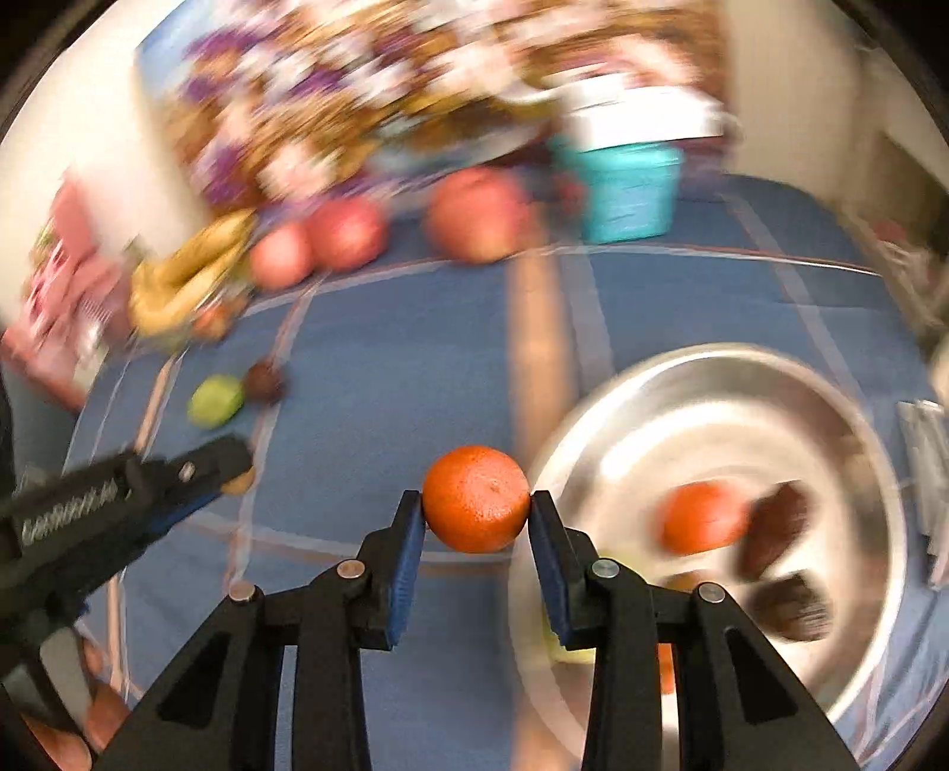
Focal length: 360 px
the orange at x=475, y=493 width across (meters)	0.034
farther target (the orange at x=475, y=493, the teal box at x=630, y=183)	teal box
